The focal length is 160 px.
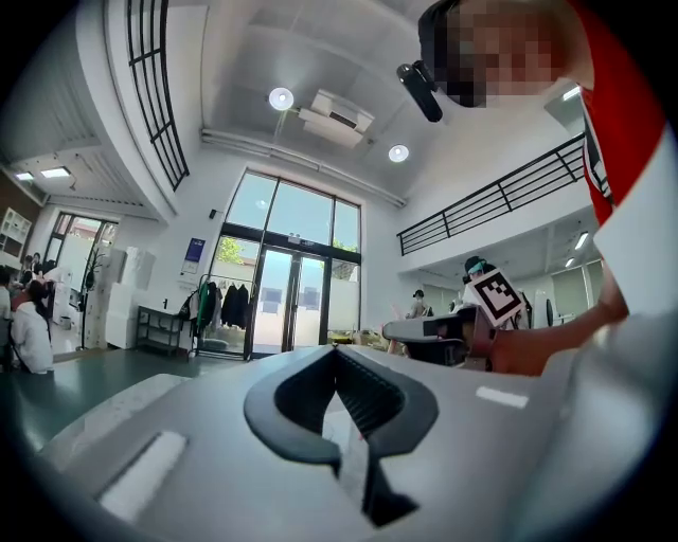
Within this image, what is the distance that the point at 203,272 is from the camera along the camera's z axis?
2.41 metres

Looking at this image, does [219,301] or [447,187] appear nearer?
[219,301]

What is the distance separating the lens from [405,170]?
473.9 centimetres

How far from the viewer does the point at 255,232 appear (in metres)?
3.27

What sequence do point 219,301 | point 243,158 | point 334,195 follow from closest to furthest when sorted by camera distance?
point 219,301 < point 243,158 < point 334,195

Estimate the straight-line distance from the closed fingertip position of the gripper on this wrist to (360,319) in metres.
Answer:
4.03

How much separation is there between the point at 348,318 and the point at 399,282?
6.355 feet

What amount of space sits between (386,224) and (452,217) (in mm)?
1988

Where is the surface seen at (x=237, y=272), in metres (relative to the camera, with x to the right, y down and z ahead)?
(-2.022, 0.074, 2.971)

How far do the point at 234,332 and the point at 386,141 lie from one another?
20.476ft

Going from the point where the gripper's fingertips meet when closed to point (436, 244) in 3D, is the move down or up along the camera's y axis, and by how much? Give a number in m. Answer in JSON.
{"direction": "up", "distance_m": 0.695}

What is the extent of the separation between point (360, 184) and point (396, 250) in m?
2.27

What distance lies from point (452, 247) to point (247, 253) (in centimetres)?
465.8

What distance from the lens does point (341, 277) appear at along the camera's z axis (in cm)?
407.0

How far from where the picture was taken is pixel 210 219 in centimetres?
264.3

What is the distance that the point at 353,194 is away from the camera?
4546 mm

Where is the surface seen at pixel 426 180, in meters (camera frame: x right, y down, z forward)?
(2.713, -2.691, 4.127)

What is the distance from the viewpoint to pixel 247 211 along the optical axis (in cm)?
334.1

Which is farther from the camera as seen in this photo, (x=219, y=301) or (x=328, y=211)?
(x=328, y=211)

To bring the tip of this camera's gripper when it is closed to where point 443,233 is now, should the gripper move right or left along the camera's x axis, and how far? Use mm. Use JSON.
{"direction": "right", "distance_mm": 2704}

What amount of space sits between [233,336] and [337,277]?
2691 mm

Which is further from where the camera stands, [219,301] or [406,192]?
[406,192]

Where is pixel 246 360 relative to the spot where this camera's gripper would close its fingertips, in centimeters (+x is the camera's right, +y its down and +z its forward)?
(-172.9, 169.3, 245.8)

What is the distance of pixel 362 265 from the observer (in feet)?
14.06

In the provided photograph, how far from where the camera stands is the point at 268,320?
307.1 cm

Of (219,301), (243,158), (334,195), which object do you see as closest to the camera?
(219,301)

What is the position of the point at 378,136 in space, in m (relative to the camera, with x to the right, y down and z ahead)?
(1.191, -3.795, 3.710)
